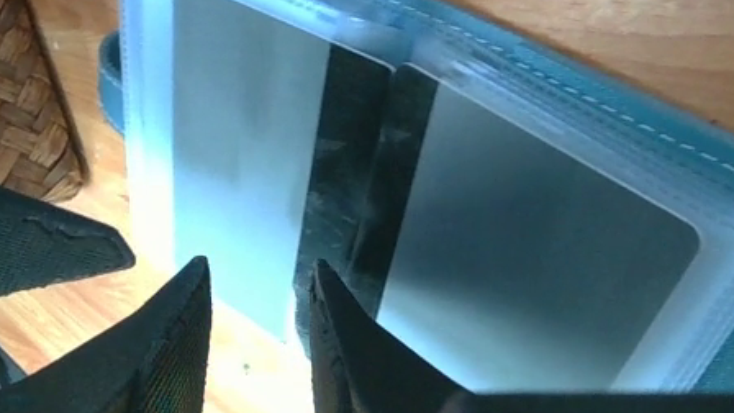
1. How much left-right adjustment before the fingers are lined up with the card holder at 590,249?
right: 5.2 centimetres
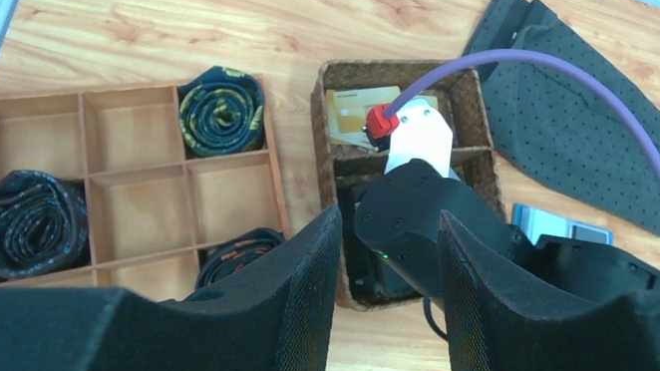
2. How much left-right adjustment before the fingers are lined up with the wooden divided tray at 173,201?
left: 22.7 centimetres
